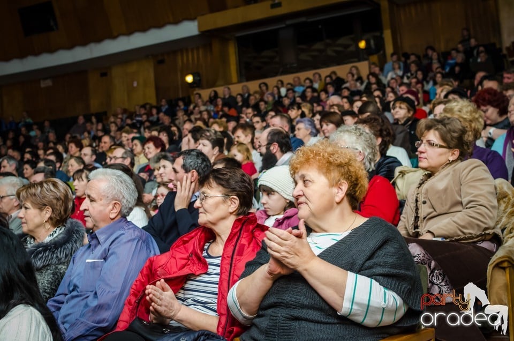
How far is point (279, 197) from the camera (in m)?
2.920
